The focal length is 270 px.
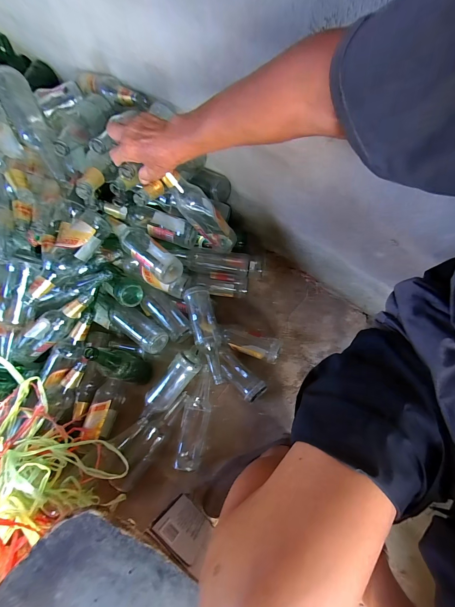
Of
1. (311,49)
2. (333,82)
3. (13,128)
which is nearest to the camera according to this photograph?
(333,82)

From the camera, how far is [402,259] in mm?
550

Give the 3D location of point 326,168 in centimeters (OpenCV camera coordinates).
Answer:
(19.2, -24.8, 52.1)

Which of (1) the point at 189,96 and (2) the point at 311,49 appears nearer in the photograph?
(2) the point at 311,49

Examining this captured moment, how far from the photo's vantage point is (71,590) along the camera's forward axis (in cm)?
42.9

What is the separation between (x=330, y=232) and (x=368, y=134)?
39.1 cm

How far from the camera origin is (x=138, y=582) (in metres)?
0.42

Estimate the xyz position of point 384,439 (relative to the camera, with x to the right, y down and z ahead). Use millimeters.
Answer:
(156, 135, 239)

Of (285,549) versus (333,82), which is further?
(333,82)

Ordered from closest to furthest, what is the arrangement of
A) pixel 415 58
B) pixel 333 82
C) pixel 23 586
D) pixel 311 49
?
pixel 415 58 < pixel 333 82 < pixel 311 49 < pixel 23 586

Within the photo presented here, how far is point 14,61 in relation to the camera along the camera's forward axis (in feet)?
3.70

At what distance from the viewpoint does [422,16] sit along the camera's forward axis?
0.20 metres

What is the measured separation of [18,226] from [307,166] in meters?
0.66

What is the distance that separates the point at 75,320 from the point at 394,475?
2.526 feet

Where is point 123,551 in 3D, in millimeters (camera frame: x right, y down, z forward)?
(-171, 421, 433)

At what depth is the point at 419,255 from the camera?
20.26 inches

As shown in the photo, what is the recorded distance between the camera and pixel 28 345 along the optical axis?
75.9 cm

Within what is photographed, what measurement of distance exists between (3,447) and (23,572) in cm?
25.8

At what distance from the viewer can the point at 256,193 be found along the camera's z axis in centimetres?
74.0

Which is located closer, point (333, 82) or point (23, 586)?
point (333, 82)

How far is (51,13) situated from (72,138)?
38.9cm

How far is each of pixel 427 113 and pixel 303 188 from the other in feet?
1.31

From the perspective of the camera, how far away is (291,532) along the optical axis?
0.20 meters
